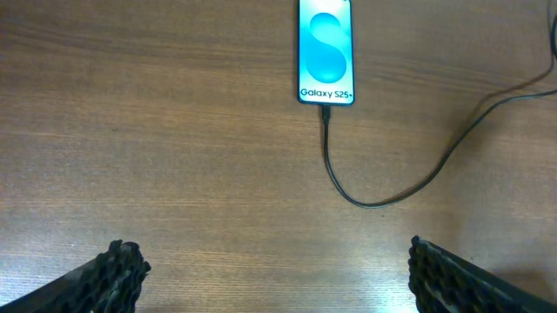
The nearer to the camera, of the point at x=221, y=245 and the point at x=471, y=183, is the point at x=221, y=245.
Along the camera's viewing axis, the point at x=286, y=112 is 36 cm out.
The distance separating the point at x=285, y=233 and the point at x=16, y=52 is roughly 38 cm.
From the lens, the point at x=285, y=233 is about 34 cm away.
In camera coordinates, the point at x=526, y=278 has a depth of 38 cm.
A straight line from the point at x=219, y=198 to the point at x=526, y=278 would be 42 cm long.
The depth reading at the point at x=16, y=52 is 32 cm.
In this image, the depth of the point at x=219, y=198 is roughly 33 cm.
